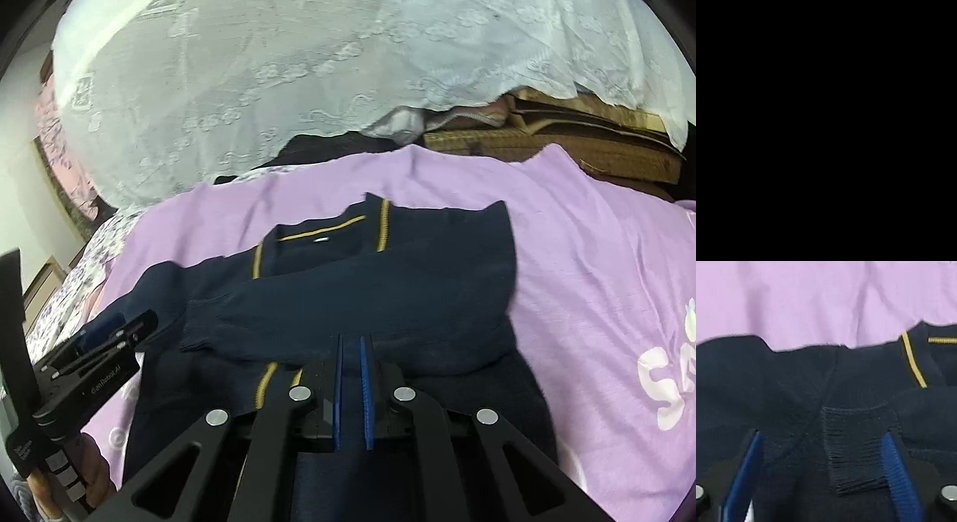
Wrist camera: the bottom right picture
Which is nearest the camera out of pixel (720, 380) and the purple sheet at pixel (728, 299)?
Pixel (720, 380) is in front.
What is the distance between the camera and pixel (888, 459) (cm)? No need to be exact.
About 11 cm from the camera.
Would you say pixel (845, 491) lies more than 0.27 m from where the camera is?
no
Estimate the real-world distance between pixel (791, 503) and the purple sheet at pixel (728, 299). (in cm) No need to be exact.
They're about 22 cm apart.
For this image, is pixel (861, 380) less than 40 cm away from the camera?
yes
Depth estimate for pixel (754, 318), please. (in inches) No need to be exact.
11 in from the camera.
